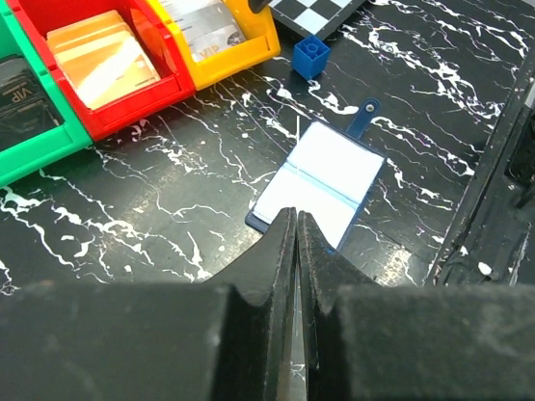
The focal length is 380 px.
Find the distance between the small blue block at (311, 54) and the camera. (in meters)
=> Somewhere near 0.466 m.
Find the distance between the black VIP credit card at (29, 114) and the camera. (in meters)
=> Somewhere near 0.398 m.
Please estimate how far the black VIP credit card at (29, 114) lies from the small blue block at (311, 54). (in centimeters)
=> 32.2 cm
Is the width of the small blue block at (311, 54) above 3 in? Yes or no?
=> No.
